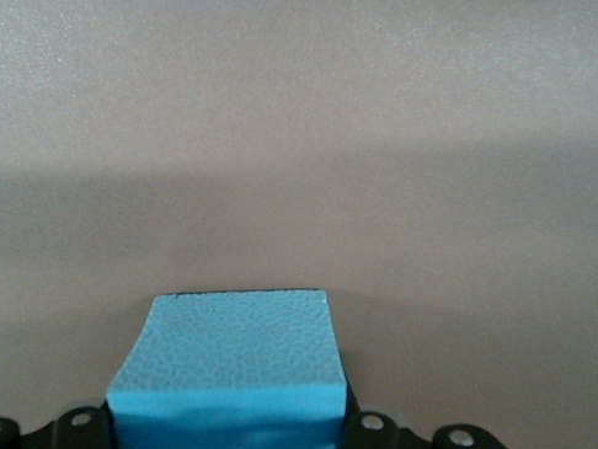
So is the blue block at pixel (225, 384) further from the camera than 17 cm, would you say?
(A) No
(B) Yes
(A) No
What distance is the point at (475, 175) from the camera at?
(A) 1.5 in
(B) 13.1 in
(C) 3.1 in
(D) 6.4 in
(D) 6.4 in
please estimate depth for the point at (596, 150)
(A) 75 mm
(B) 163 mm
(B) 163 mm
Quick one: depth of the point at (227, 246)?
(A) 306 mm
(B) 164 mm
(B) 164 mm
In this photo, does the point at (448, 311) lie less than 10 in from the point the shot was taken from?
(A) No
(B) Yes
(B) Yes
